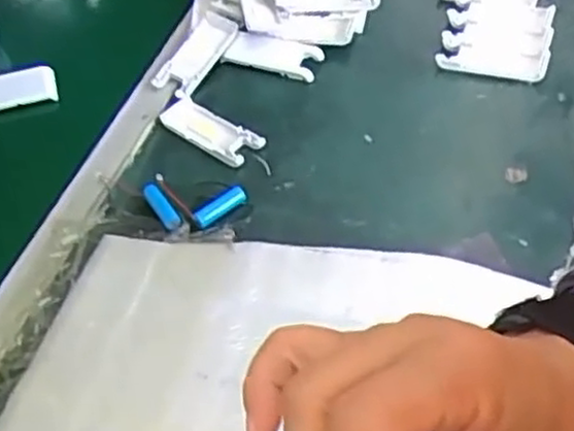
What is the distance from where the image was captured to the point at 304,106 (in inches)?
29.56

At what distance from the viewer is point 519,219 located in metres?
0.627

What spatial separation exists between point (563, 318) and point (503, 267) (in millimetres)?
293

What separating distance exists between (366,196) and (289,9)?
25.1 centimetres

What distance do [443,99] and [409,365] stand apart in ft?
1.799

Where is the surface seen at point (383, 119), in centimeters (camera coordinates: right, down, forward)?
(9.3, -9.2, 73.5)

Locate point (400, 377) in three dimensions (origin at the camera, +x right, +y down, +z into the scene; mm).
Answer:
(34, 48, 230)

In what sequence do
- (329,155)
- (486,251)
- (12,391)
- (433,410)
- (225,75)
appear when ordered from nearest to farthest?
1. (433,410)
2. (12,391)
3. (486,251)
4. (329,155)
5. (225,75)

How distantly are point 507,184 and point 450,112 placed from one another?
0.106 meters

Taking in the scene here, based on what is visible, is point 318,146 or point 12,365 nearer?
point 12,365

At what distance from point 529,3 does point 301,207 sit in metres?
0.353

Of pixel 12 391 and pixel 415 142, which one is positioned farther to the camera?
pixel 415 142

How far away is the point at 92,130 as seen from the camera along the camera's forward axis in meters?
0.830

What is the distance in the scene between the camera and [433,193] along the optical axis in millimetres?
663

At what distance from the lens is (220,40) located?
0.788 m

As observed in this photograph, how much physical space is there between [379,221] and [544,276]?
0.140 m

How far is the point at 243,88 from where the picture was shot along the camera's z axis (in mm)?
774

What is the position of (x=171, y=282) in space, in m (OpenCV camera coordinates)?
(-0.091, 0.052, 0.603)

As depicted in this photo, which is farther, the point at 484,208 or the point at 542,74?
the point at 542,74

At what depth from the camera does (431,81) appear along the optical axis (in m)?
0.767

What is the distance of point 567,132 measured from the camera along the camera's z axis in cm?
68.6

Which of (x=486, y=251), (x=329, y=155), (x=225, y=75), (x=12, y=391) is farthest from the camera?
(x=225, y=75)

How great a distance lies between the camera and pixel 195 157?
713 mm
